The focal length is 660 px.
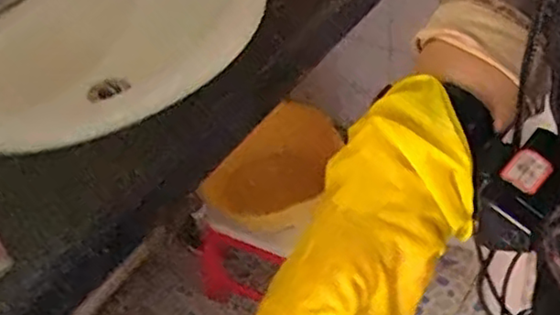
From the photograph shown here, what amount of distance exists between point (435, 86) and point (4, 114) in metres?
0.825

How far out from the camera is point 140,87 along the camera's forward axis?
1.121m

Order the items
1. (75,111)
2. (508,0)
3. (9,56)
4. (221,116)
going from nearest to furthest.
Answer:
1. (508,0)
2. (221,116)
3. (9,56)
4. (75,111)

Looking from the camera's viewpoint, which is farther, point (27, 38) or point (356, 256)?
point (27, 38)

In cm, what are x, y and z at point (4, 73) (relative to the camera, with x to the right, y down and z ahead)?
(-38.2, -11.7, 95.6)

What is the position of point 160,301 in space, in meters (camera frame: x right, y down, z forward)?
(-0.247, 0.303, 1.407)

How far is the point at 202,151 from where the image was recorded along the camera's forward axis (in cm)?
80.3

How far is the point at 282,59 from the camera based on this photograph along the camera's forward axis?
0.866 metres

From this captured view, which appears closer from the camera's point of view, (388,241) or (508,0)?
(388,241)

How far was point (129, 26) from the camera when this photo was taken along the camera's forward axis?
1.113 meters

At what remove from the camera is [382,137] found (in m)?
0.315

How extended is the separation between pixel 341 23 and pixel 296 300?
0.706m

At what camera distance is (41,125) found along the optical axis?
1.053 meters

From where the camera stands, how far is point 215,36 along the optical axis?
1247 mm

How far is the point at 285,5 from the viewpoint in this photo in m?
0.882

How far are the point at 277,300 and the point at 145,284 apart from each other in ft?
3.702

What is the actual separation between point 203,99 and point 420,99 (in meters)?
0.491

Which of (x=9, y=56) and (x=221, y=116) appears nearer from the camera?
(x=221, y=116)

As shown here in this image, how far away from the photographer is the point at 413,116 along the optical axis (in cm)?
32.1

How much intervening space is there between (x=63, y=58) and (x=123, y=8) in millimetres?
132

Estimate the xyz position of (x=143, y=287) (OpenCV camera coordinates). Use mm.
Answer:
(-279, 268, 1389)

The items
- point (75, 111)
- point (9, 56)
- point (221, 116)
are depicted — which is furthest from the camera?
point (75, 111)

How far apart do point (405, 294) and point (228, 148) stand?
1.768ft
